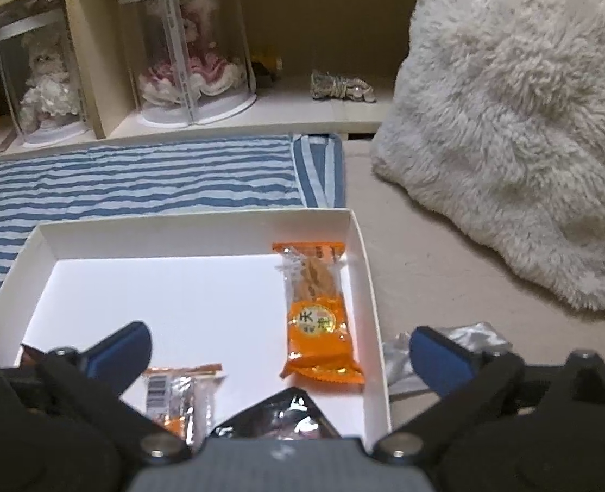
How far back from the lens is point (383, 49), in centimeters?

70.5 cm or so.

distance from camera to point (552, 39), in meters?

The camera is 0.260 m from point (552, 39).

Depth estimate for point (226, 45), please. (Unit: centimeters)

54.5 cm from the camera.

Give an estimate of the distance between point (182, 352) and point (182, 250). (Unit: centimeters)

Somewhere around 10.9 cm.

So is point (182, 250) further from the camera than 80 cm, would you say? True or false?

False

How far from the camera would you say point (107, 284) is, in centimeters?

About 35.8 cm from the camera.

